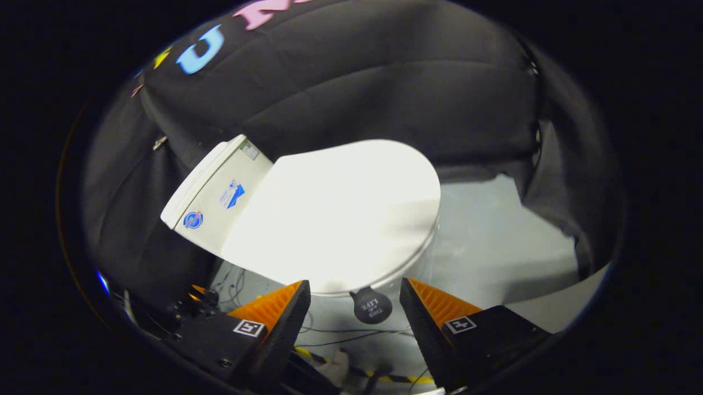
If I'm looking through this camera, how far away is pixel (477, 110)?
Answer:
0.450 meters
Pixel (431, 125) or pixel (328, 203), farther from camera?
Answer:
Pixel (431, 125)
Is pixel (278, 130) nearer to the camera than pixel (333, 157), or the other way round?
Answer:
Pixel (333, 157)
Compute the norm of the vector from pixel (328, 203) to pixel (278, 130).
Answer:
0.581 meters
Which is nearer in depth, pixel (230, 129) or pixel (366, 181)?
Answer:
Pixel (366, 181)
